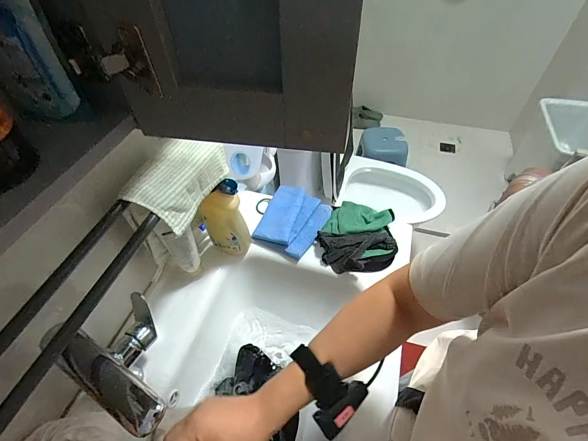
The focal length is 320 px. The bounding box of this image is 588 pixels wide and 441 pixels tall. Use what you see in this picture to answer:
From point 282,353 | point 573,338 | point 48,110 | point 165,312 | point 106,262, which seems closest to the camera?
point 573,338

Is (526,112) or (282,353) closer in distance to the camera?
(282,353)

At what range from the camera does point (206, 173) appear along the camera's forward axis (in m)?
0.468

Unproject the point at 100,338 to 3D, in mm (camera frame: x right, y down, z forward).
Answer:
(-309, 188, 505)

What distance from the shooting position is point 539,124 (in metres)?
1.520

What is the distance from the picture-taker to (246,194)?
75.7 centimetres

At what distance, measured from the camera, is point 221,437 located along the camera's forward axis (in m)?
0.323

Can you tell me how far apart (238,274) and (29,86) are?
1.532 ft

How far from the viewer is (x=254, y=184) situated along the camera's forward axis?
89.4 cm

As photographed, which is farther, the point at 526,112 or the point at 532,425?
the point at 526,112

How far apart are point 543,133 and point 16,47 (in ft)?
6.376

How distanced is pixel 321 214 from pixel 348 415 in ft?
1.326

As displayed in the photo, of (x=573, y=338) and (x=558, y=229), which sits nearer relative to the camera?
(x=573, y=338)

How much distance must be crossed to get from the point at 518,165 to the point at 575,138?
0.280 m

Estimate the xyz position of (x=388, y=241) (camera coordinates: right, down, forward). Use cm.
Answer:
(18.8, 4.3, 63.2)

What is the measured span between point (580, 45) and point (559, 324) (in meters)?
1.487

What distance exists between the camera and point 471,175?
1.841 m

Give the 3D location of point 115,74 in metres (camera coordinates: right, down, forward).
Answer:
(-0.163, -0.134, 0.290)

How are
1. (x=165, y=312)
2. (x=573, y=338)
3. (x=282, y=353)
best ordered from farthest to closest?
1. (x=282, y=353)
2. (x=165, y=312)
3. (x=573, y=338)

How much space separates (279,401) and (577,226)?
31.1cm

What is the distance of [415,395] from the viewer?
411mm

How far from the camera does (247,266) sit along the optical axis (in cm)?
67.4

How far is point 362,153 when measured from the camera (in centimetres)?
150.8
